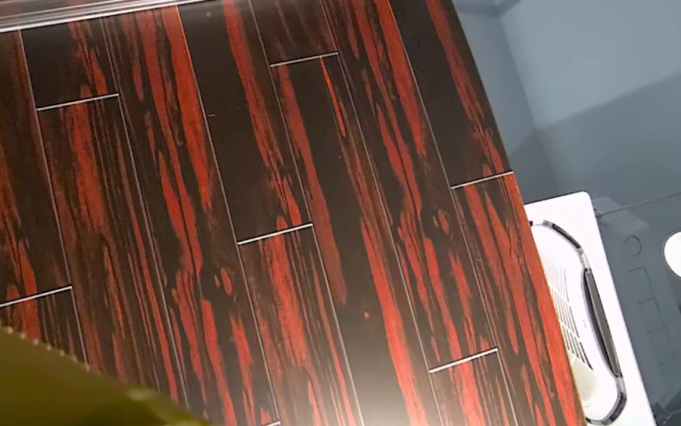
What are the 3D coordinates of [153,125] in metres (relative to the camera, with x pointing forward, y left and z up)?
(0.660, 0.255, 0.112)

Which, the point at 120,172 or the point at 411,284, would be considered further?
the point at 411,284

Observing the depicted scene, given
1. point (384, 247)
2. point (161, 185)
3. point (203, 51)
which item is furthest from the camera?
point (384, 247)

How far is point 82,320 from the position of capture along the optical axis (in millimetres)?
589

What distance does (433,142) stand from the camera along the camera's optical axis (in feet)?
2.729

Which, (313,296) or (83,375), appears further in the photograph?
(313,296)

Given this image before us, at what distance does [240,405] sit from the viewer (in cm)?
66.2

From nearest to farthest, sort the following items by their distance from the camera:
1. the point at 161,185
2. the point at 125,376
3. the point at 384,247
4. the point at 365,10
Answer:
the point at 125,376, the point at 161,185, the point at 384,247, the point at 365,10

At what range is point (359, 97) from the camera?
0.794 m

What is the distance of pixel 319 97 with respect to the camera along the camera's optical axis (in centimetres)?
76.8

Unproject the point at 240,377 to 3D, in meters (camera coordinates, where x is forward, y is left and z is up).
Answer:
(0.666, 0.134, -0.204)

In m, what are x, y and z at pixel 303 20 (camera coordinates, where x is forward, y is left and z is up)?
(0.779, 0.059, 0.272)

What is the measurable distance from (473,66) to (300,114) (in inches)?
11.80

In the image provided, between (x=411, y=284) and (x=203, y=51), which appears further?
(x=411, y=284)

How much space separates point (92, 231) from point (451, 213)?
0.521m

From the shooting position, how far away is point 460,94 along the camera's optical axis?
86.5 centimetres

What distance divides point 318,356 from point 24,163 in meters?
0.461

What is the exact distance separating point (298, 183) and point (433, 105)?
25.1 cm

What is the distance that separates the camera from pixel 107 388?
91 millimetres

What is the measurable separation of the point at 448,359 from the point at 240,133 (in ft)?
1.381

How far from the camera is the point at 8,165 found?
0.572 m

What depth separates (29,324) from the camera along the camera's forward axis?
560 millimetres

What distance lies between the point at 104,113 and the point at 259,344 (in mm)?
361
